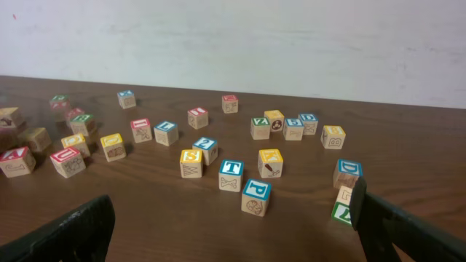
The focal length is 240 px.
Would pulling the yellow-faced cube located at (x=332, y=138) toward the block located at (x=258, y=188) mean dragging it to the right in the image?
no
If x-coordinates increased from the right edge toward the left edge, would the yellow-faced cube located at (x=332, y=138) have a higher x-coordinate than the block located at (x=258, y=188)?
no
